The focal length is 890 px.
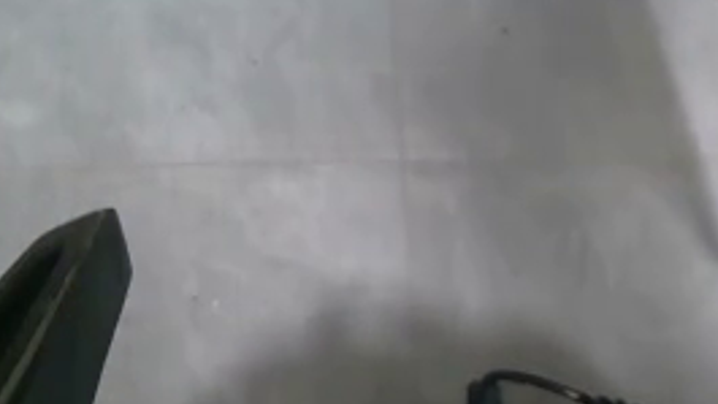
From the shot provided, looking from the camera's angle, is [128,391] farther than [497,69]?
No

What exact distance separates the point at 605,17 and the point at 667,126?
127 millimetres

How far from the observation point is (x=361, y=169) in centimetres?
82.5

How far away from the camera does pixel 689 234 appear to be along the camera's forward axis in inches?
34.24

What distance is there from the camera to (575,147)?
34.13 inches

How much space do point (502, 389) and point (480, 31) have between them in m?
0.41

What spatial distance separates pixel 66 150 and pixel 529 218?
42.7cm

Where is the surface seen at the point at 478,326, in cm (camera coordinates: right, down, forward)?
(11.1, 11.7, 81.4)

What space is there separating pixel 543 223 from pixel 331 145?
216 millimetres

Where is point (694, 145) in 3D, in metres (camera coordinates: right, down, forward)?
(0.341, -0.058, 0.890)

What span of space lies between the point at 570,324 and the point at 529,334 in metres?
0.04

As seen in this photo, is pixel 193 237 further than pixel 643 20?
No

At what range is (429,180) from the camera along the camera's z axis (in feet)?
2.74

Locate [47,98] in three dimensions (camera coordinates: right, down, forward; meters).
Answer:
(-0.271, -0.089, 0.787)

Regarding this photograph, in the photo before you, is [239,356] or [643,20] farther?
[643,20]

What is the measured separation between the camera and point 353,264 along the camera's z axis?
80.5 centimetres

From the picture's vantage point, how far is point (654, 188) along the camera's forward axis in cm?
87.3

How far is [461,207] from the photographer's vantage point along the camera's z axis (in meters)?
0.83

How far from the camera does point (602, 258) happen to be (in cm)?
84.8

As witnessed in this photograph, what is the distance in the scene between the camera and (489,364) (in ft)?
2.65

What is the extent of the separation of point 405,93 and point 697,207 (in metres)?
0.32
